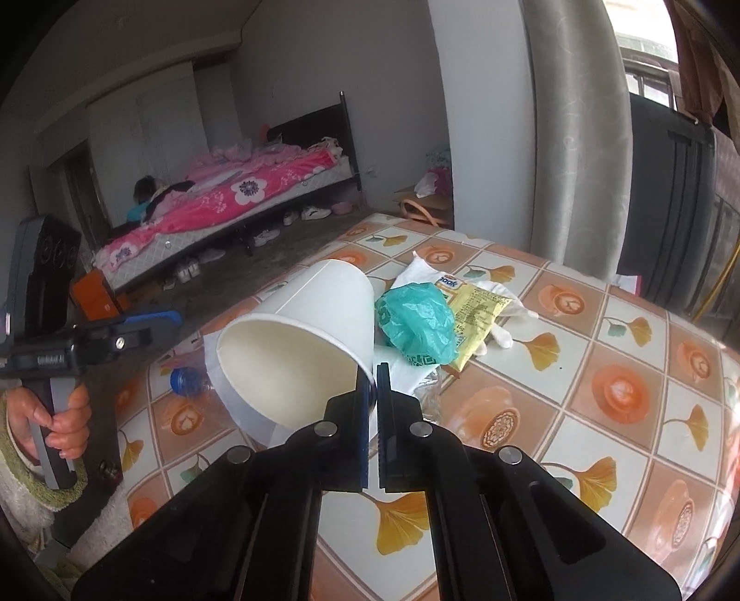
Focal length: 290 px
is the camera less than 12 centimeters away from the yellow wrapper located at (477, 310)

Nope

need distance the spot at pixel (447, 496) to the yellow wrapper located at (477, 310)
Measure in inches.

8.6

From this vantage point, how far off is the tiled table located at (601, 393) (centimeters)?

17.5

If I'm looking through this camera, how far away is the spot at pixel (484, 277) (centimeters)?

34.0

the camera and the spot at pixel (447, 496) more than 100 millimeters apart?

Nope

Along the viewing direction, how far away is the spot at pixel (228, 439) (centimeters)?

20.4

